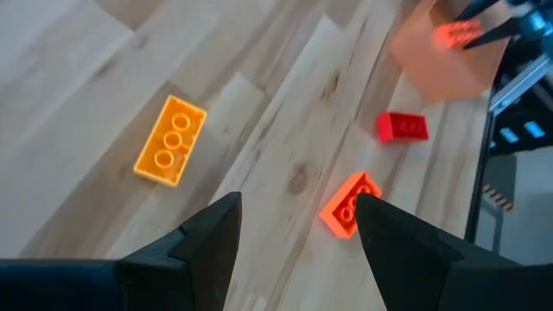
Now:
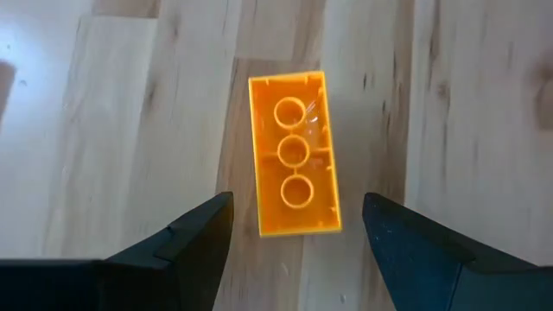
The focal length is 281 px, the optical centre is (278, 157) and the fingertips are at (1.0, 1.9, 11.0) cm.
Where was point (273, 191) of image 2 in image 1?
[152, 153]
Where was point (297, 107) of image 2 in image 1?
[186, 121]
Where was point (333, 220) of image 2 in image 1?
[174, 180]
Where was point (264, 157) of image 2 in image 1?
[156, 136]
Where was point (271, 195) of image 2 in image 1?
[149, 154]
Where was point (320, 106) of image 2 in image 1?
[197, 127]
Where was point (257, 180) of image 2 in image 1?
[148, 143]
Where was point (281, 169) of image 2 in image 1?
[161, 145]
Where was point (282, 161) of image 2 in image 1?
[164, 141]
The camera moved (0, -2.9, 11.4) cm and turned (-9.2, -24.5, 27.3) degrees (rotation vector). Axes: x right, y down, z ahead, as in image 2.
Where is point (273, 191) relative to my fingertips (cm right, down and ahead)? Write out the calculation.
Same point in image 1: (152, 153)
Lens distortion: small
Without the rotation = (152, 153) rotated by (9.2, 24.5, -27.3) degrees = (276, 137)
Disparity in y = 137 − 191 = -54 px
Pixels from centre = 137 − 157 = -20 px
Depth = (focal length × move down − pixels from centre × move ahead) ÷ disparity = (281 × (-2.9) − (-20) × 11.4) ÷ (-54) = (-814.9 − (-228)) ÷ (-54) = -586.9 ÷ (-54) = 10.9 cm
Right of the camera = (x − centre x) × depth ÷ focal length = (273 − 278) × 10.9 ÷ 281 = -0.2 cm
Down from the camera = (y − centre y) × depth ÷ focal length = (191 − 157) × 10.9 ÷ 281 = 1.3 cm
From the fingertips = (right, down, depth) − fingertips = (-0.2, 1.3, 10.9) − (1.0, 1.9, 11.0) = (-1.2, -0.6, -0.1) cm
Between the fingers? yes
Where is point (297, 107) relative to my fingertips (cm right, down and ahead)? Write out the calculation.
Same point in image 1: (186, 121)
Lens distortion: small, but the parallax is too slight for a reliable depth
Depth ≈ 11.2 cm
Right of the camera = (x − centre x) × depth ÷ focal length = (297 − 278) × 11.2 ÷ 281 = 0.8 cm
Down from the camera = (y − centre y) × depth ÷ focal length = (107 − 157) × 11.2 ÷ 281 = -2.0 cm
From the fingertips = (right, down, depth) − fingertips = (0.8, -2.0, 11.2) − (1.0, 1.9, 11.0) = (-0.2, -3.9, 0.2) cm
Between the fingers? no
